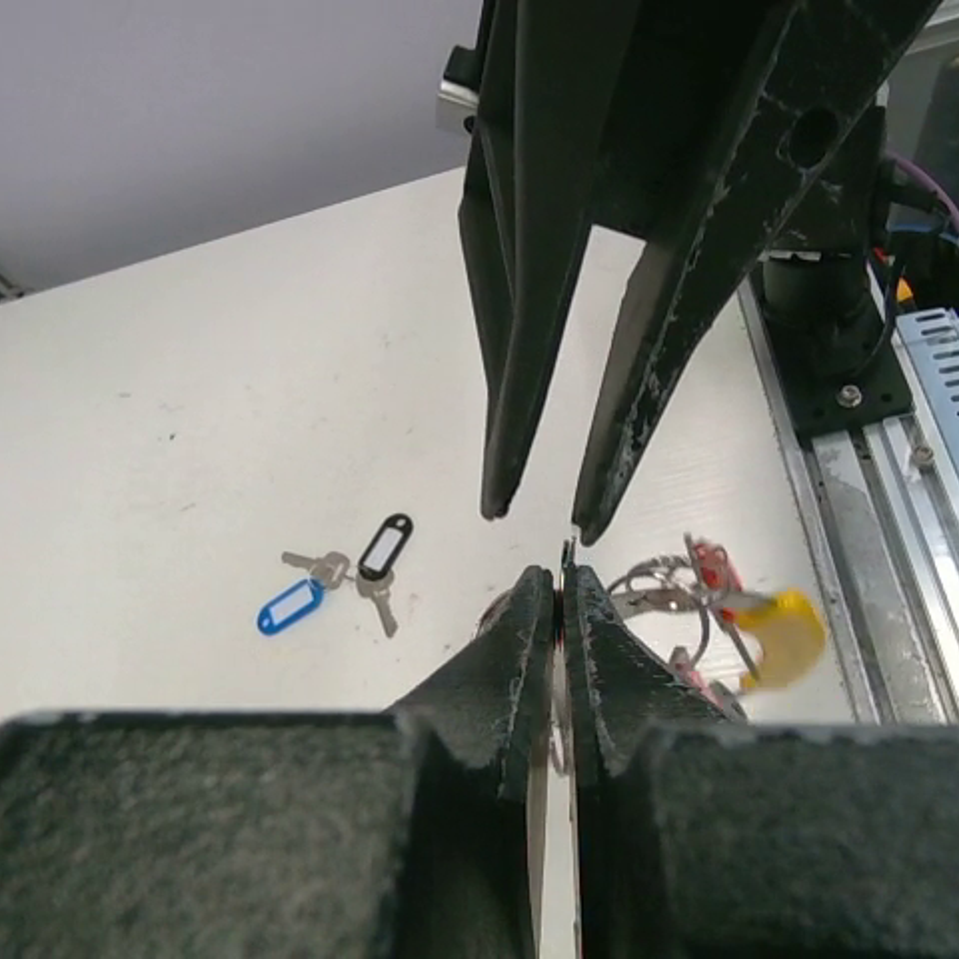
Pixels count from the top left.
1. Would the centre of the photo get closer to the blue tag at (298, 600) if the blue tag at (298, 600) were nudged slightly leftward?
no
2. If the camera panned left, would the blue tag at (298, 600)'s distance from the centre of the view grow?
no
